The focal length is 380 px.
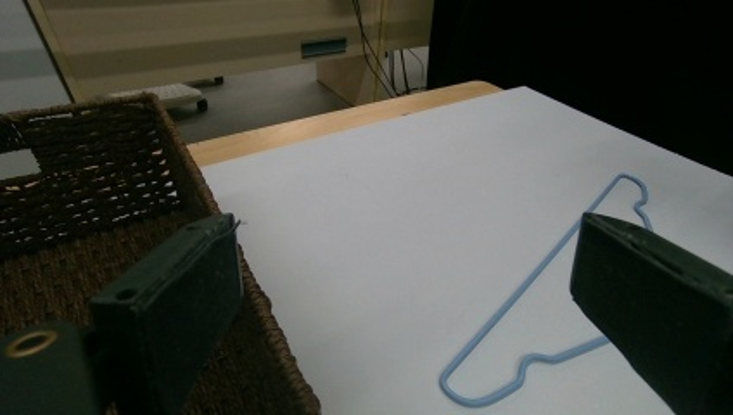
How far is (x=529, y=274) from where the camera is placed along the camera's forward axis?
13.33 inches

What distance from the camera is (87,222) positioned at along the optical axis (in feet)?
1.083

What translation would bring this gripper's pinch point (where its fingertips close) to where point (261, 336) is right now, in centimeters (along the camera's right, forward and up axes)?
(-5.1, 3.5, -4.4)

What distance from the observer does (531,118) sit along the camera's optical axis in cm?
59.9

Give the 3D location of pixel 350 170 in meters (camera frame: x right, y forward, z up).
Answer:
(-0.020, 0.450, 0.045)

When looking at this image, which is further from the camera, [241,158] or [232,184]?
[241,158]

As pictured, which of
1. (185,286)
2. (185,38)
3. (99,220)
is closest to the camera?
(185,286)

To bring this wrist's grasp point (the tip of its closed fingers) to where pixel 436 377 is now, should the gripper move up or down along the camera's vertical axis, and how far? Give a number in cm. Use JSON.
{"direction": "down", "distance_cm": 11.0}

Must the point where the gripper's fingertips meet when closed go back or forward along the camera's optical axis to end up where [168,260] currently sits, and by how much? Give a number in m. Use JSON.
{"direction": "back", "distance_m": 0.043}

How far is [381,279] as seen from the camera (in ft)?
1.061

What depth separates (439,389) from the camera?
0.252 m

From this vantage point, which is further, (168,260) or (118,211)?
(118,211)

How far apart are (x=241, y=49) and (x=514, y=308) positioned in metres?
1.396

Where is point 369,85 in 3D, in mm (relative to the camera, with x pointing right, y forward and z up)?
(11, 1760, 573)

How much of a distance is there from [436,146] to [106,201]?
379mm

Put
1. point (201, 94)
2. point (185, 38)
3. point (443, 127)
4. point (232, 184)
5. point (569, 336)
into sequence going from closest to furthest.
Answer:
point (569, 336), point (232, 184), point (443, 127), point (185, 38), point (201, 94)

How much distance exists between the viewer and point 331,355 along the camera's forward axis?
266mm

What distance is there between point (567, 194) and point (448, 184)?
0.142 metres

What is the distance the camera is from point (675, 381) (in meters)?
0.066

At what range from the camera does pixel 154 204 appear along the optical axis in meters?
0.357

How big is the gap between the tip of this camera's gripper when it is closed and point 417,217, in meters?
0.282

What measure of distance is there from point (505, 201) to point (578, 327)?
0.161 meters

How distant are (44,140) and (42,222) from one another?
7.4 cm

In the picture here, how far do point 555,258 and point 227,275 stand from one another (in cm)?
34.5

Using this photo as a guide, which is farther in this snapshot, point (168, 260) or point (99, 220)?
point (99, 220)

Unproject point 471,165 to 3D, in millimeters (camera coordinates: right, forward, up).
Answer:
(132, 477, 54)

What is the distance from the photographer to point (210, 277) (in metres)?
0.079
